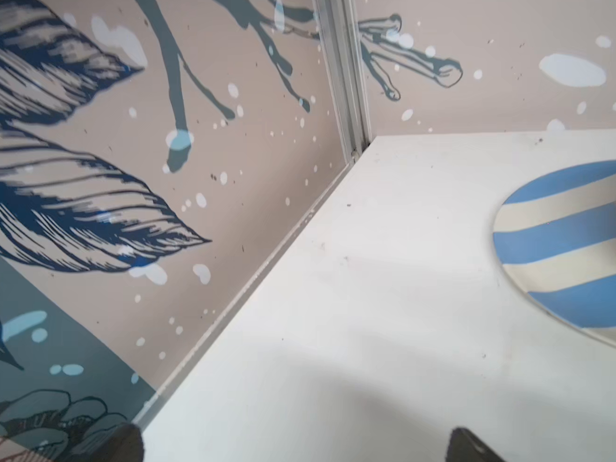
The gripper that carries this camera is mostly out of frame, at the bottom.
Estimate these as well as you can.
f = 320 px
Q1. what sideways move puts the gripper in line with the striped plate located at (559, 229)?
(A) 0.217 m right
(B) 0.217 m left
A1. A

Q2. Please estimate how far the striped plate lies ahead of the gripper tips along its pointing axis.
(A) 0.180 m
(B) 0.076 m
(C) 0.117 m
A2. A

